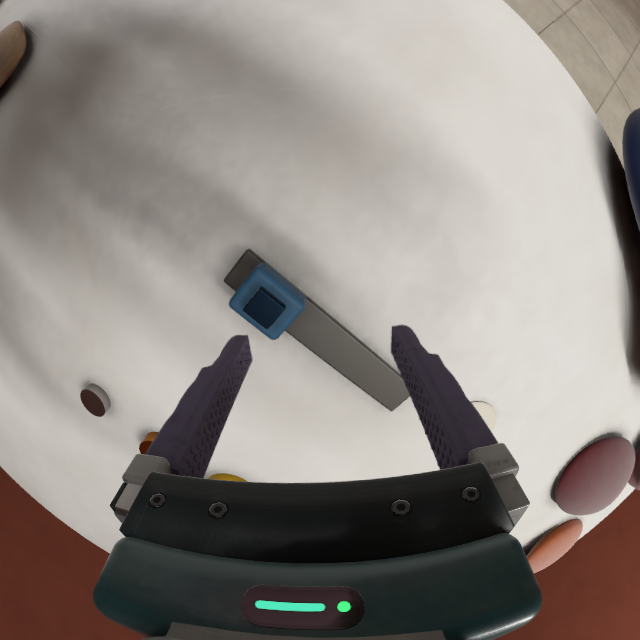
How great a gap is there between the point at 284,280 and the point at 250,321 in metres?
0.051

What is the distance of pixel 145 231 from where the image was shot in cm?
28.5

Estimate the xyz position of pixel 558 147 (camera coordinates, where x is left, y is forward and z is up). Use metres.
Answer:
(-0.304, 0.245, 0.220)

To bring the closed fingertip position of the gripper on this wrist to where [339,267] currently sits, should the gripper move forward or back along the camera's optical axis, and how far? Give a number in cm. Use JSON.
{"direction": "forward", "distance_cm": 13.7}

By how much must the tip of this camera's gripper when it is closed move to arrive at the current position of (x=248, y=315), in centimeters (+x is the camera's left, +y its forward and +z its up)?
(6.5, 9.5, 1.8)

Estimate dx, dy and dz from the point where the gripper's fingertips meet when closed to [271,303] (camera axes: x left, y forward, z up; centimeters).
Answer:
(4.3, 9.0, 2.8)

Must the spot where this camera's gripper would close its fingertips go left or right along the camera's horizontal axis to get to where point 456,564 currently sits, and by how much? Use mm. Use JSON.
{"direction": "right", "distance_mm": 23}

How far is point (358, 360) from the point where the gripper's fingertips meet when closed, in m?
0.173

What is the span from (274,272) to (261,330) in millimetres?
57

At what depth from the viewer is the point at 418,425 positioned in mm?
382

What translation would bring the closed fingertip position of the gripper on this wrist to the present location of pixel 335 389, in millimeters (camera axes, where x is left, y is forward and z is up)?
(-19, 190, -72)

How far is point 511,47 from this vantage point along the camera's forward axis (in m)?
0.199

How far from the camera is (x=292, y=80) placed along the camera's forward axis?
232 mm

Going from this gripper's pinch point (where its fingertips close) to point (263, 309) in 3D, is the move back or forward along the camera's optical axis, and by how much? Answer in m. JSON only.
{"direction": "forward", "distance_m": 0.092}

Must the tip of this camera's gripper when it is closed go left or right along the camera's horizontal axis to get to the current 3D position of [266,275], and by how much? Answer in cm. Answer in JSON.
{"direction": "left", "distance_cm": 4.8}

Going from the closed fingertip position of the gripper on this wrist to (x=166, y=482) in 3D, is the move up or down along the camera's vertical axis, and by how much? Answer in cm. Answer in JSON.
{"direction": "down", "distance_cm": 2.5}

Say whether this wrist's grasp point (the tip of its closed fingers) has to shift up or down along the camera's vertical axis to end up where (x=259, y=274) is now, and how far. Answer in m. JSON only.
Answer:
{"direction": "up", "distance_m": 0.054}

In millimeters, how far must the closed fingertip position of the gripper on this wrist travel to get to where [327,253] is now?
155

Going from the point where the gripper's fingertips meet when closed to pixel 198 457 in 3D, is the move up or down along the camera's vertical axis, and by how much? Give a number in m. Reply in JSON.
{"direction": "down", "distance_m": 0.033}

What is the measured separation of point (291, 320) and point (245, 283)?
55 mm
